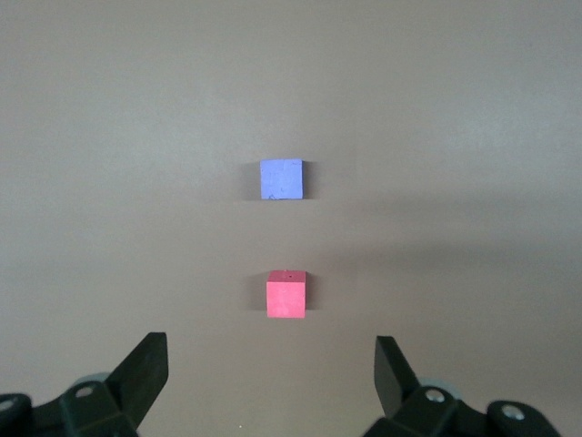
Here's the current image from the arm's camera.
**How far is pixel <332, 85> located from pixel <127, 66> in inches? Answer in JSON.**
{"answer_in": 13.1}

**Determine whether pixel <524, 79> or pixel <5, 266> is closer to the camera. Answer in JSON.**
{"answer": "pixel <524, 79>"}

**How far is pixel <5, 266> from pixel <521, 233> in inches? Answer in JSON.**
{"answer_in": 35.4}

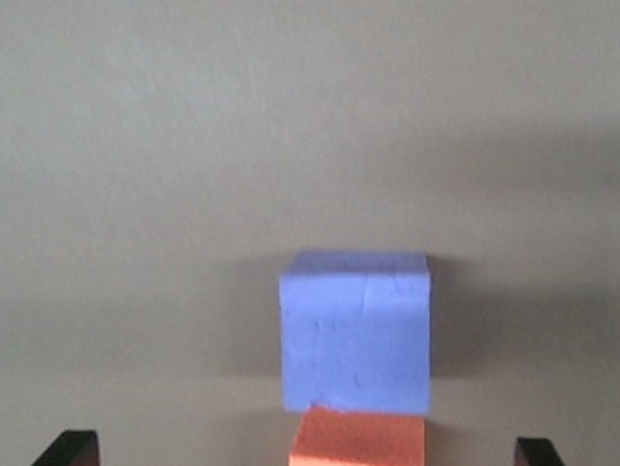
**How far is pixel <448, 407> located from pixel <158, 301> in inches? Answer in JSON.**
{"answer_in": 6.1}

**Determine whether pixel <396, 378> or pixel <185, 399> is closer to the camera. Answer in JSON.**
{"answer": "pixel <396, 378>"}

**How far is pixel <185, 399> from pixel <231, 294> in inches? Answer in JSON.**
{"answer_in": 2.4}

